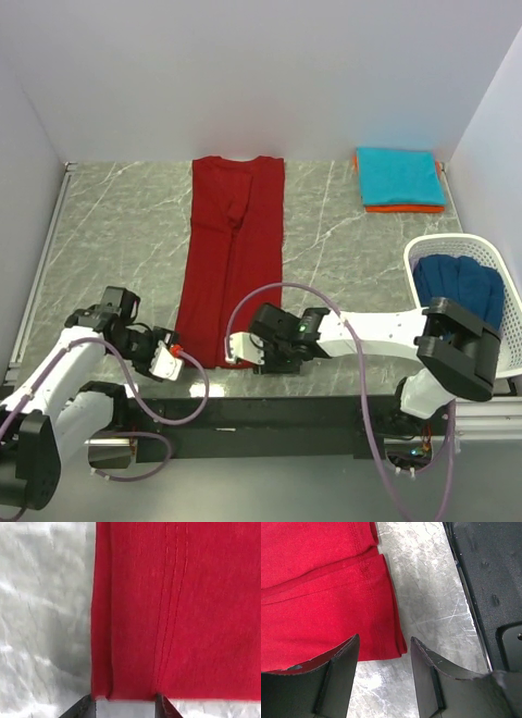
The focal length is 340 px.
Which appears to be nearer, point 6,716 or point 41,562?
point 41,562

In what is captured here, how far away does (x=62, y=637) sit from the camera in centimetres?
13.5

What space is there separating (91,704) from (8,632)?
0.04 m

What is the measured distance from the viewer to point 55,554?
0.12 m

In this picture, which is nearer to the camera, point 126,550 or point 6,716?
point 126,550

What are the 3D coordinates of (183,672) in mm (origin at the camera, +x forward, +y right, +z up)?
(141, 23, -22)

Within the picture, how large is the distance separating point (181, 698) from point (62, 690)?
0.05m

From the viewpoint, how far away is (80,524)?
11.8cm

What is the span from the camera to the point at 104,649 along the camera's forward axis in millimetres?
135

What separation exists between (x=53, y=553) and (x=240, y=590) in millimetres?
69

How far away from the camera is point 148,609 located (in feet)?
0.42

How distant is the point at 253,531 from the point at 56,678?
95mm

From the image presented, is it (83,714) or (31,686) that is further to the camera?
(31,686)

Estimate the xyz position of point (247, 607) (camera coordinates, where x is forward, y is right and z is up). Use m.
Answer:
(0.131, 0.045, 0.005)

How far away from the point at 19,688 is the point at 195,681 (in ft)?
0.25

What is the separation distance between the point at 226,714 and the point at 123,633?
67 mm

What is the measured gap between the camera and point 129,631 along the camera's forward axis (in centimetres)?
13.2

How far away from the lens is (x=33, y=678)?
141 mm

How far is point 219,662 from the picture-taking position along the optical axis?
0.459 ft

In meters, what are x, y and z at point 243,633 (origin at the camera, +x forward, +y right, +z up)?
(0.135, 0.046, -0.006)

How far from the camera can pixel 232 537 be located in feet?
0.39
